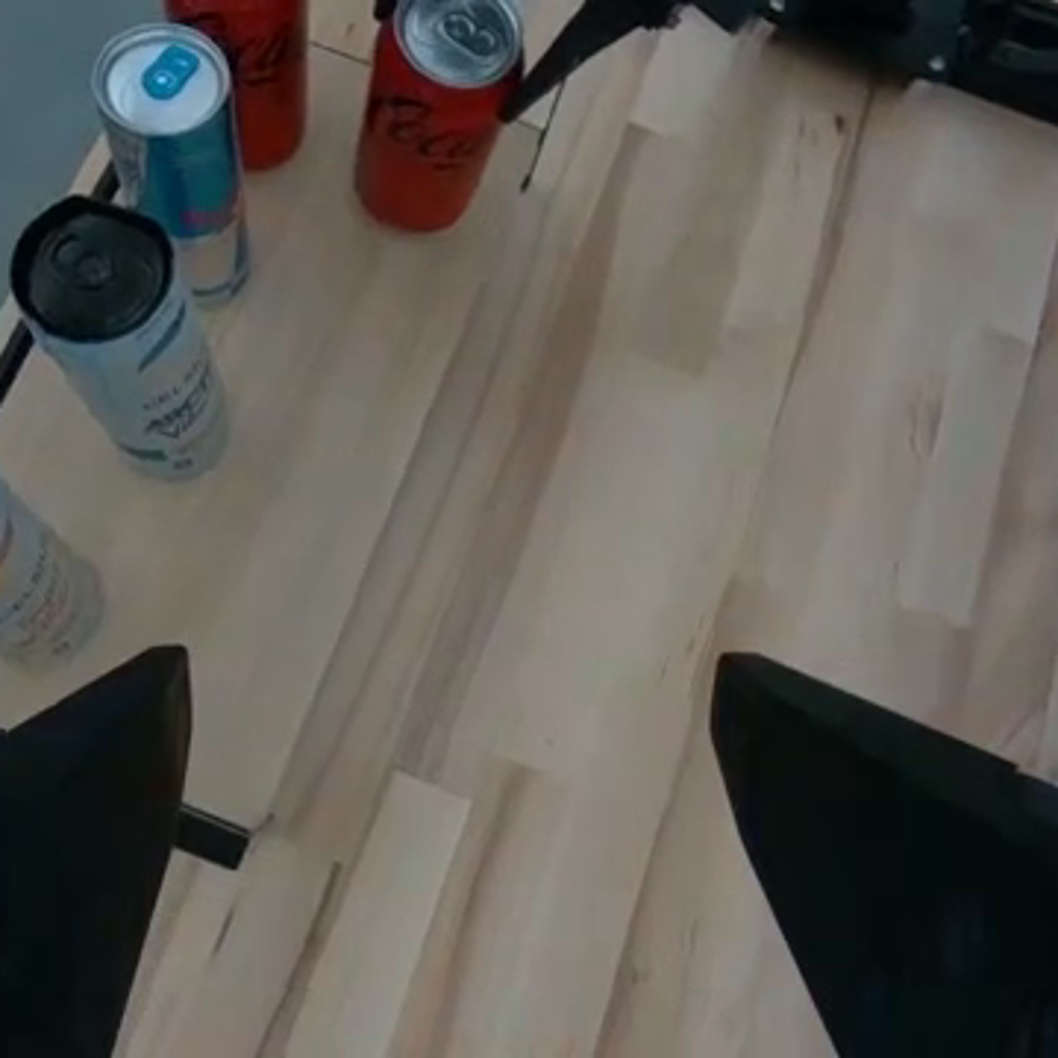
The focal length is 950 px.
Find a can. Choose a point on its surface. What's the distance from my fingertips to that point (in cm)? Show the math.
Where the fingertips would meet: pixel (479, 705), depth ≈ 11.0 cm
Can: pixel (160, 83), depth ≈ 36.5 cm
Forward = object depth − fingertip depth = 36.5 − 11.0 = 25.5 cm
Right of the fingertips ≈ -9.9 cm
Down from the fingertips ≈ -19.5 cm
Straight-line distance = √(forward² + right² + down²) = √(25.5² + (-9.9)² + (-19.5)²) = 33.6 cm
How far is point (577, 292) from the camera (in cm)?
55.9
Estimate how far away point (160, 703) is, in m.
0.09
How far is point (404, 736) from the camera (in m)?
0.48
